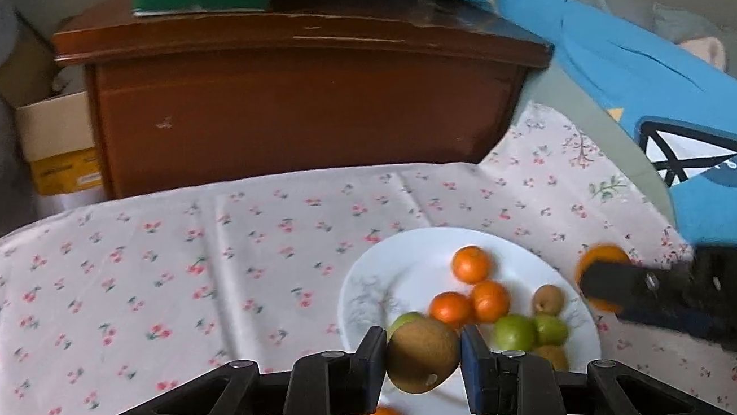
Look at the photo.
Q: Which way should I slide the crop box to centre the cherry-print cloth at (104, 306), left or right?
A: Left.
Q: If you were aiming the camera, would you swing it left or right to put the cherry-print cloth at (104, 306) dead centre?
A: Left.
